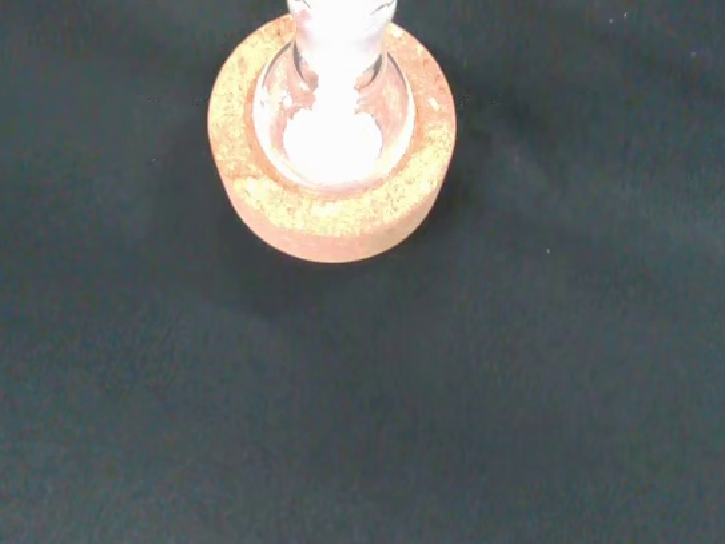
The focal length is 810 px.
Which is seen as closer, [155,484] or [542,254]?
[155,484]

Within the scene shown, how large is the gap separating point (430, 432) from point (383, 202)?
0.251ft

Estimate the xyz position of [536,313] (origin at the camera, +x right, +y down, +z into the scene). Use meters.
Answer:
(0.059, 0.014, 0.277)

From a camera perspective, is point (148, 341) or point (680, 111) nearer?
point (148, 341)

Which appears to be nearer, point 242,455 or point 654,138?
point 242,455

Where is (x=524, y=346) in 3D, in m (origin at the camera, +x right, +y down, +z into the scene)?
(0.054, 0.025, 0.274)

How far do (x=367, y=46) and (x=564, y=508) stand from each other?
0.512 feet

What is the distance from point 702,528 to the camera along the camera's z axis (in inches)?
10.30

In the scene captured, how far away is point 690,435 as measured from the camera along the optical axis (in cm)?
26.9

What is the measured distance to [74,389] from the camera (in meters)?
0.264

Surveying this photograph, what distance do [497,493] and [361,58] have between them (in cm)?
14.2

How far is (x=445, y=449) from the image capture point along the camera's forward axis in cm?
26.4

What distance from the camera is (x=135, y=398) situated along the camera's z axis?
0.264 meters

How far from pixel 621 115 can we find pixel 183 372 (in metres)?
0.179

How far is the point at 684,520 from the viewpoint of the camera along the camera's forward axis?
262mm

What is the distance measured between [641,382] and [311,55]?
15.2 cm

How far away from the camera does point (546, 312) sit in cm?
27.7

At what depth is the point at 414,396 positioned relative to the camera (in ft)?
0.880

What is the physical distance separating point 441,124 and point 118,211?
4.44 inches

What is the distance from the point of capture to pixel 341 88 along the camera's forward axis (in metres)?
0.232

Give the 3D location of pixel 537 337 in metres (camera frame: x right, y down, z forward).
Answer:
(0.059, 0.022, 0.275)
